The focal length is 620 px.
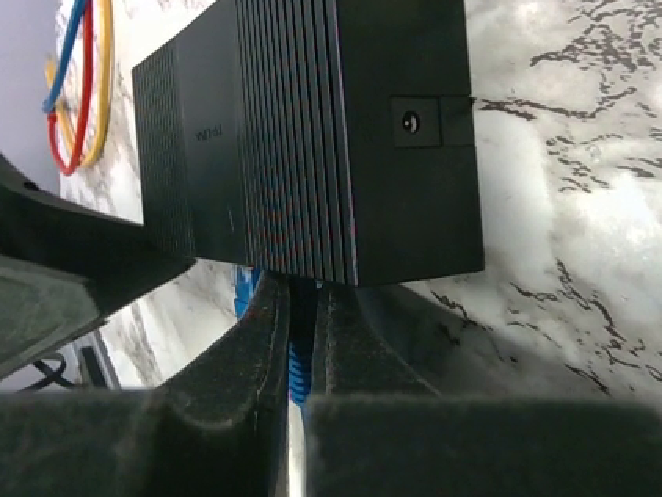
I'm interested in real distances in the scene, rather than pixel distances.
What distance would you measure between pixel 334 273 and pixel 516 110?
4.2cm

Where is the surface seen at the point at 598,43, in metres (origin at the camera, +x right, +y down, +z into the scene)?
(0.040, -0.030, 0.088)

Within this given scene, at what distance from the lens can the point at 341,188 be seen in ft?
0.337

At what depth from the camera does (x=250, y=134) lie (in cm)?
13.5

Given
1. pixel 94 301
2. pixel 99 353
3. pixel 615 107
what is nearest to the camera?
pixel 615 107

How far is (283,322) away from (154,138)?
117 mm

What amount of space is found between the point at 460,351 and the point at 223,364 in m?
0.054

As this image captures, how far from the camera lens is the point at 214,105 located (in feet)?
0.499

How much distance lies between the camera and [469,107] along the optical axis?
0.110 metres

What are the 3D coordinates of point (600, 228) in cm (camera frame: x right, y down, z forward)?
(4.1, -0.3, 9.3)

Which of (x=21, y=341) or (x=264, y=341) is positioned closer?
(x=264, y=341)

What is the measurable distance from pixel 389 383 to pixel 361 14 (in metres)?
0.059

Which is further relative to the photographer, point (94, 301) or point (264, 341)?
point (94, 301)

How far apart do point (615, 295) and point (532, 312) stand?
17mm

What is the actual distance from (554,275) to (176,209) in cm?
12.6

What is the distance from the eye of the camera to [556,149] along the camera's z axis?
98 mm

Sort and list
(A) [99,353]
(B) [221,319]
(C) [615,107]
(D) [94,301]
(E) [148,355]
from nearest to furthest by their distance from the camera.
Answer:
(C) [615,107] < (D) [94,301] < (B) [221,319] < (E) [148,355] < (A) [99,353]

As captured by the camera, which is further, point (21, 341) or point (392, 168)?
point (21, 341)

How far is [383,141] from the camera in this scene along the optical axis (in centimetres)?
10.2

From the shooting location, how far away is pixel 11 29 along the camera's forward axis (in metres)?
0.564

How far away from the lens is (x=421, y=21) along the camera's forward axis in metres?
0.105

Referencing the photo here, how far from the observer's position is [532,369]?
0.355ft

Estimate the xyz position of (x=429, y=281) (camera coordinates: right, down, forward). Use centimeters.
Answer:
(2.1, 0.7, 13.0)
